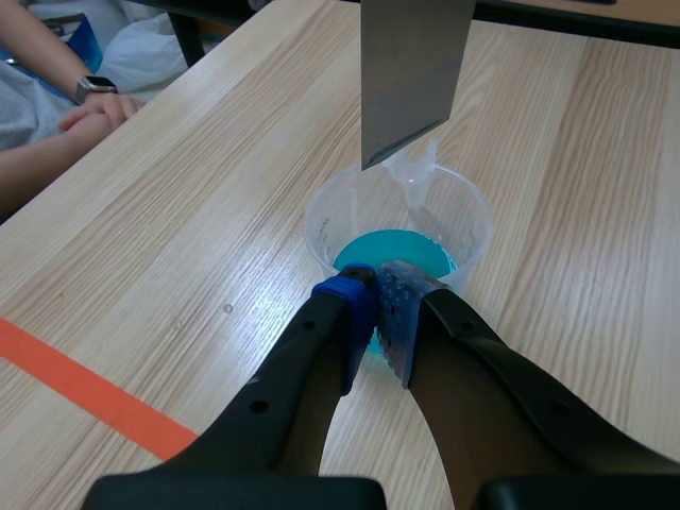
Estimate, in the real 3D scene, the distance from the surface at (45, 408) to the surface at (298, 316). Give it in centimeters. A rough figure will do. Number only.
25
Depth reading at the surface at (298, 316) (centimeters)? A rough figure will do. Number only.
9
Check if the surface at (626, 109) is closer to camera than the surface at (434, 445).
nope
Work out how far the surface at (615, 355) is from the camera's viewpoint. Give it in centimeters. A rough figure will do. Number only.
25
